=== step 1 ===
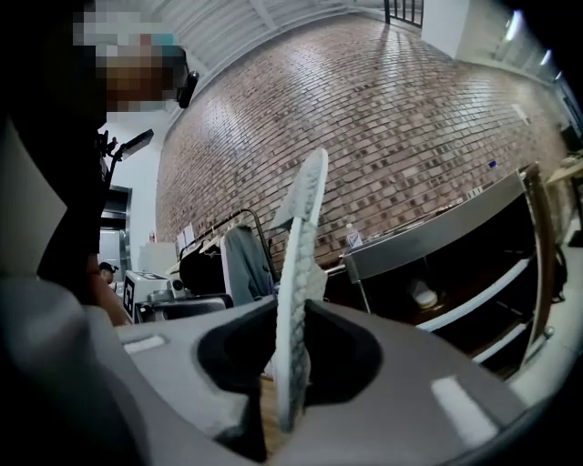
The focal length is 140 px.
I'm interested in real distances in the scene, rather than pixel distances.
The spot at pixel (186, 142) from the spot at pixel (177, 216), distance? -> 135.9cm
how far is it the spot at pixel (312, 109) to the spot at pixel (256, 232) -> 115.5cm
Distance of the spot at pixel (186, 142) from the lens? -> 177.8cm
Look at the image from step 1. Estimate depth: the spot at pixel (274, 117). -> 107.0cm
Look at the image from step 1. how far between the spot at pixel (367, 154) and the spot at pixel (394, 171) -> 20.9cm
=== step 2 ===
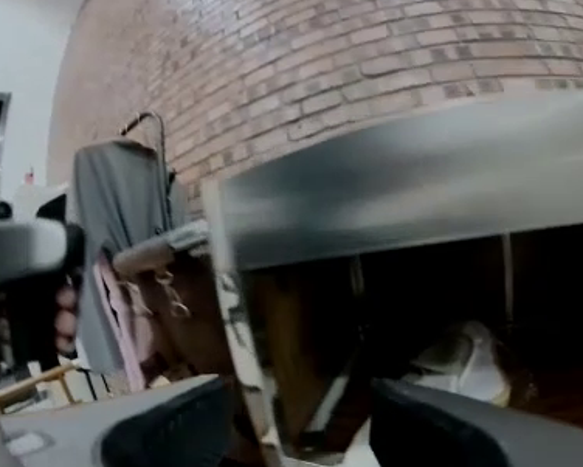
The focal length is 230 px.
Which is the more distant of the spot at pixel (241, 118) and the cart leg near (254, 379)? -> The spot at pixel (241, 118)
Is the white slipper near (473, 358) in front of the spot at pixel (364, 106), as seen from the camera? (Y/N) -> Y
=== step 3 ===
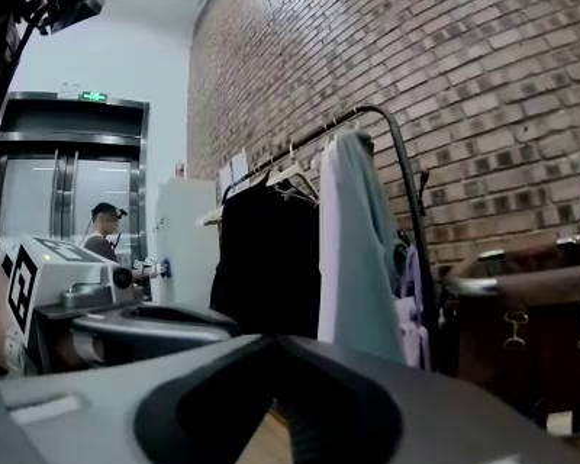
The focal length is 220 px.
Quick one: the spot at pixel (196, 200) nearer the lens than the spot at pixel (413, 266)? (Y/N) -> N
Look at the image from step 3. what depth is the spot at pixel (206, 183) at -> 183.6cm
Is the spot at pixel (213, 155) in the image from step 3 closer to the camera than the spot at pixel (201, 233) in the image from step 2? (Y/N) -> N
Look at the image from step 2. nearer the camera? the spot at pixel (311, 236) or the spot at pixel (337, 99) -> The spot at pixel (311, 236)
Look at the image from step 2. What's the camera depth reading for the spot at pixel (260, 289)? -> 20.9cm
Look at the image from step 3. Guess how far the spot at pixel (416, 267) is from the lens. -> 47.6cm
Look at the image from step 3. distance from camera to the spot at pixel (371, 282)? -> 35.0cm
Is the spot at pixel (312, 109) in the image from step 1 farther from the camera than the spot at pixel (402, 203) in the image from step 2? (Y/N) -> Y
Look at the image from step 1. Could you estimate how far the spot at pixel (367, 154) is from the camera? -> 76.8cm
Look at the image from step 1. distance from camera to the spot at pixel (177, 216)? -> 161.8cm
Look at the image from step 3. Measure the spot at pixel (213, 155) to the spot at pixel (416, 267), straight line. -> 193.7cm
